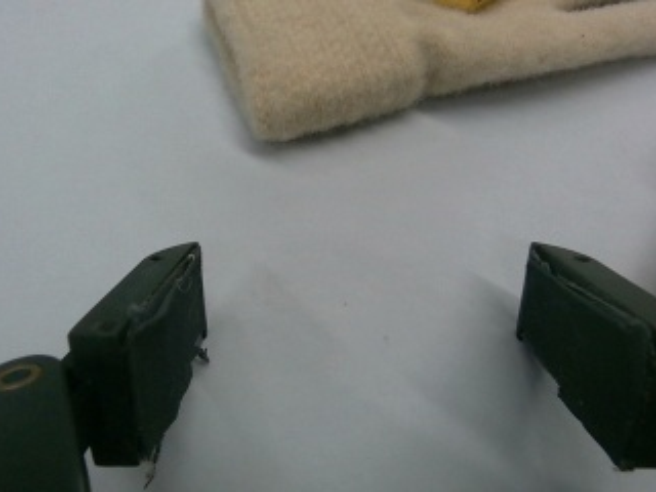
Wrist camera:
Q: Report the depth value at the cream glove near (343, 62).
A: 4.8 inches.
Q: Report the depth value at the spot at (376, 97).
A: 4.9 inches.
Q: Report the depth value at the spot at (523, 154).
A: 5.2 inches.
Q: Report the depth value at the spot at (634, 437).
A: 2.5 inches.
